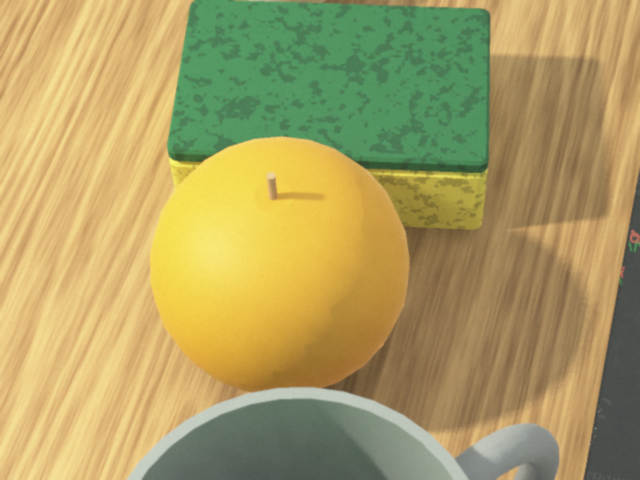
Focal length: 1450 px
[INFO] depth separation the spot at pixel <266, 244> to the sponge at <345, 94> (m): 0.07
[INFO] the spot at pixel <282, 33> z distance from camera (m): 0.49
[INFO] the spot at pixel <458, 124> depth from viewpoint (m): 0.47
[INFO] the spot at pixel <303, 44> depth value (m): 0.49
